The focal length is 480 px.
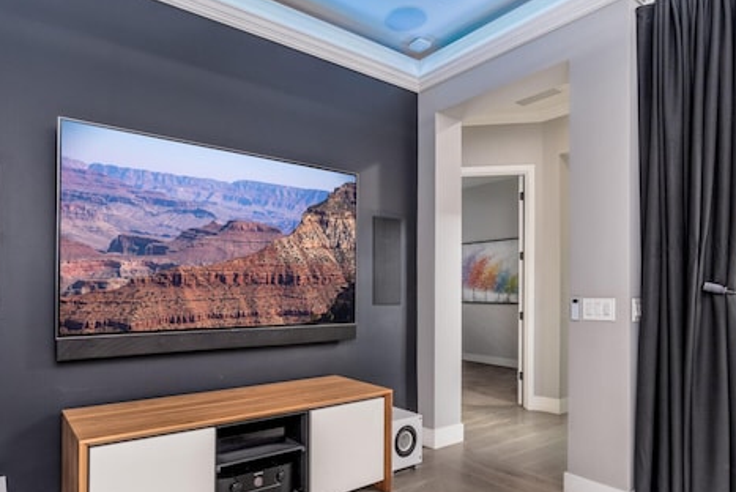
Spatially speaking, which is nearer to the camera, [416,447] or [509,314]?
[416,447]

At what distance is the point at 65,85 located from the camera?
227cm

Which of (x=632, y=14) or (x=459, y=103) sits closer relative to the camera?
(x=632, y=14)

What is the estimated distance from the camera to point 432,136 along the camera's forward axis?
3.81 meters

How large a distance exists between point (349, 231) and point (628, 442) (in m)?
1.99

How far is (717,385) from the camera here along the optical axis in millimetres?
2367

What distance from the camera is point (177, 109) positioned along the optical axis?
2.63 meters

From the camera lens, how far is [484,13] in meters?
3.32

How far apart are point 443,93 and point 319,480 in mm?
2797

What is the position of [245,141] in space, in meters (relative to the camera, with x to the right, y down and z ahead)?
(-0.75, -0.63, 2.91)

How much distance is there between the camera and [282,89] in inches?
123

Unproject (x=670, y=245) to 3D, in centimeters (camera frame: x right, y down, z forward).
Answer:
(148, 1, 256)

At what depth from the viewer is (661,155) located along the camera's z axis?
8.70 feet

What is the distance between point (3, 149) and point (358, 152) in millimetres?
2137

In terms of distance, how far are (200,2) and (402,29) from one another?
4.48ft

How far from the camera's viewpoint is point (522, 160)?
5.11 m

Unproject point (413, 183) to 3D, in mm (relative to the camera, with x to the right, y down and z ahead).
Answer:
(339, -475, 3869)

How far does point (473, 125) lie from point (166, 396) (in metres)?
3.98

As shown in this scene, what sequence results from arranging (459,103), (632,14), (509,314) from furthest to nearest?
(509,314)
(459,103)
(632,14)

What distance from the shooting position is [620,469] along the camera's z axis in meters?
2.59

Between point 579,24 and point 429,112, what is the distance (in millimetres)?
1170

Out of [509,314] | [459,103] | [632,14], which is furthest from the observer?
[509,314]

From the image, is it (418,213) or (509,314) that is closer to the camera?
(418,213)
